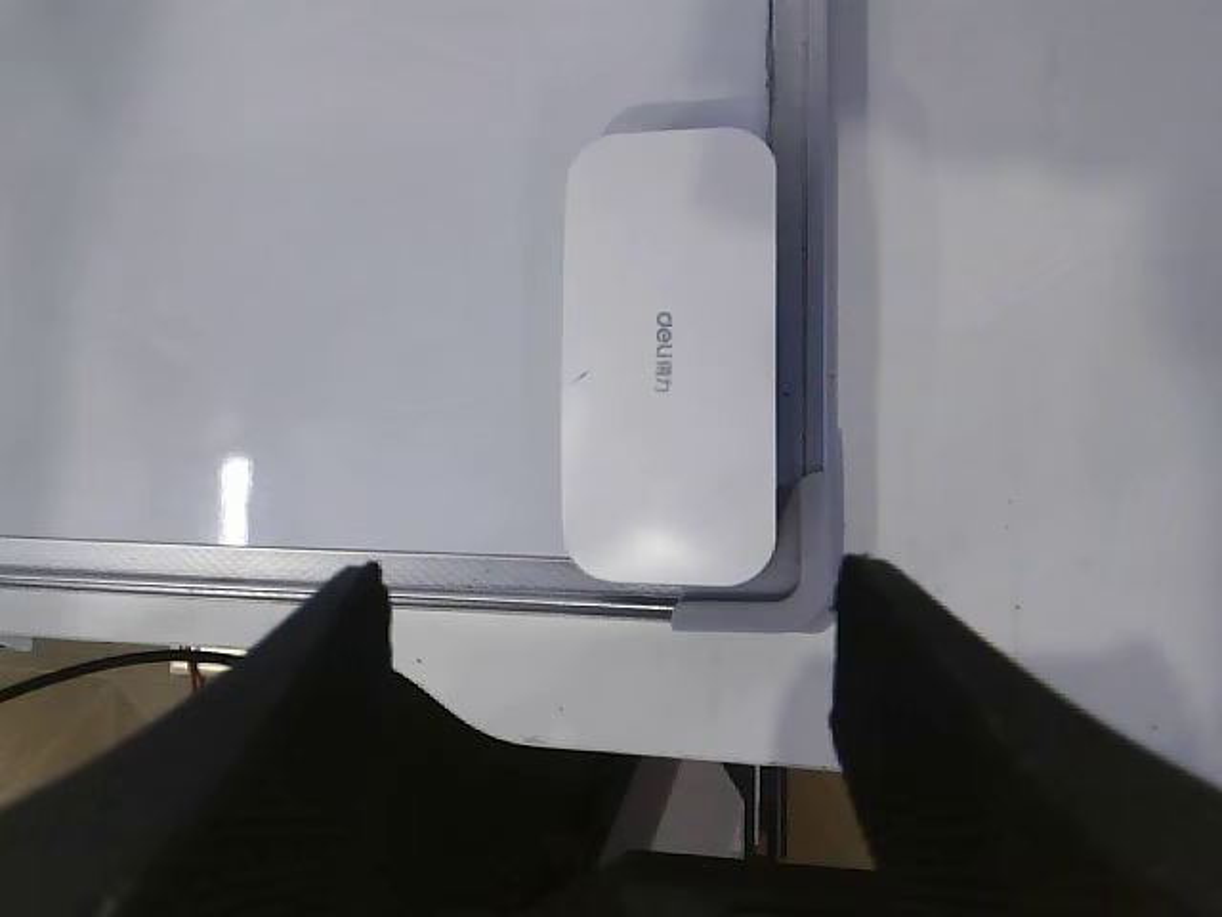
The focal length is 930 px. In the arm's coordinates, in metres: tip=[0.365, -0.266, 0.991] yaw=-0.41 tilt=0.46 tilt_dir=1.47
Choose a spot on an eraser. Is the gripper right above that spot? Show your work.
Eraser: at (669, 352)
Spot straight below the gripper: (673, 519)
Error right in the image ~ -0.001 m
Error up in the image ~ 0.048 m
Image right, in the arm's axes = (cos(yaw), sin(yaw)) = (cos(-0.41), sin(-0.41)) = (0.917, -0.399)
Image up, in the arm's axes = (-sin(yaw), cos(yaw)) = (0.399, 0.917)
Move = error right * image right + error up * image up = -0.001 * (0.917, -0.399) + 0.048 * (0.399, 0.917) = (0.018, 0.044) m
Goal = tip + move = (0.365, -0.266) + (0.018, 0.044) = (0.383, -0.222) m
Length of the move = sqrt(0.018**2 + 0.044**2) = 0.048 m
Lined up (within 0.02 m)? 0.048 >= 0.02, so no
